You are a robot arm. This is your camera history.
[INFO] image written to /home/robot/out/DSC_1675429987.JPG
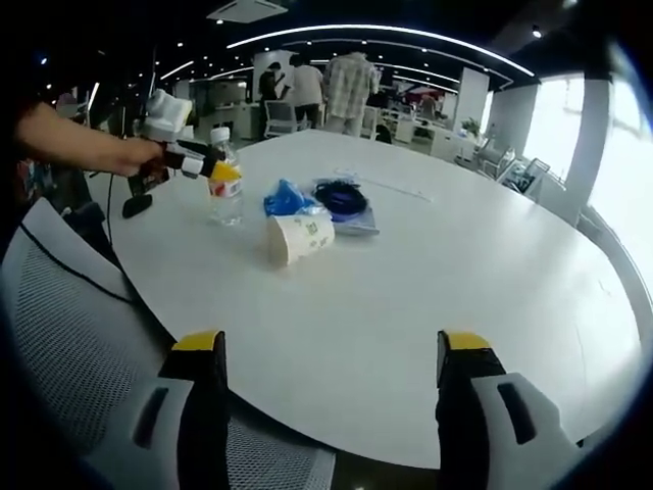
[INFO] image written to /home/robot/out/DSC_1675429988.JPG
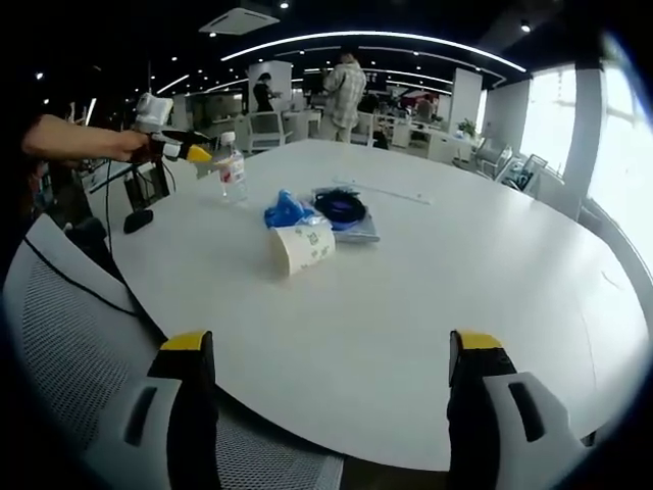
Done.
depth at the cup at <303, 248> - 11.6 inches
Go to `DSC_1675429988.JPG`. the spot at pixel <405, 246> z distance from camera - 14.9 inches
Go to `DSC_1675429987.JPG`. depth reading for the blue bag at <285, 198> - 16.2 inches
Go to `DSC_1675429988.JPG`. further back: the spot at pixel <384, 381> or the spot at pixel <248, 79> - The spot at pixel <248, 79>
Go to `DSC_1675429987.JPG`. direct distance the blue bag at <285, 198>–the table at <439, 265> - 12.2 inches
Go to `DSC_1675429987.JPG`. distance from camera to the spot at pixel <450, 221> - 18.0 inches
